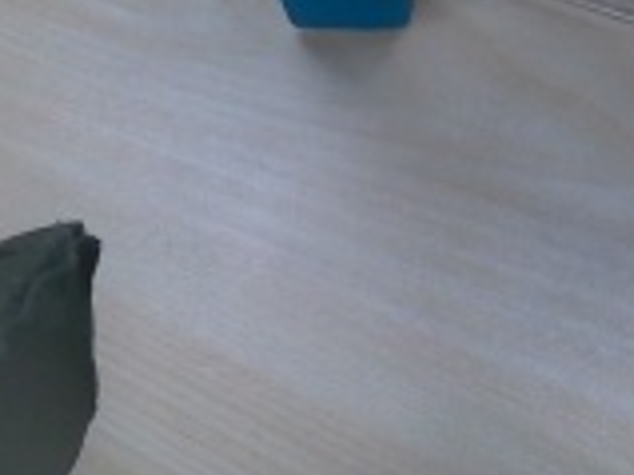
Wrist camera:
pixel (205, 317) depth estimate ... 18.9 cm.
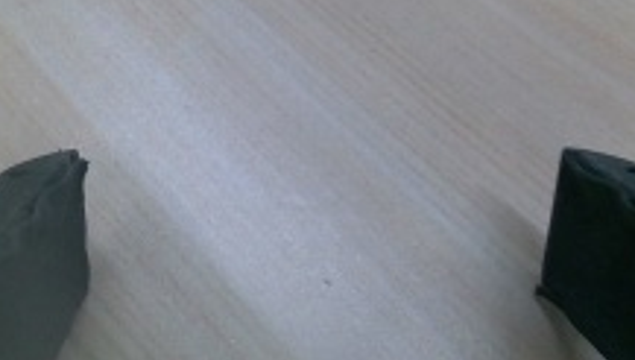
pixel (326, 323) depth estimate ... 10.4 cm.
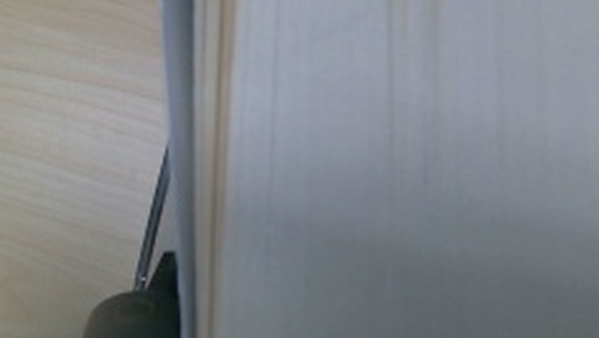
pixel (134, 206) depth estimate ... 29.5 cm.
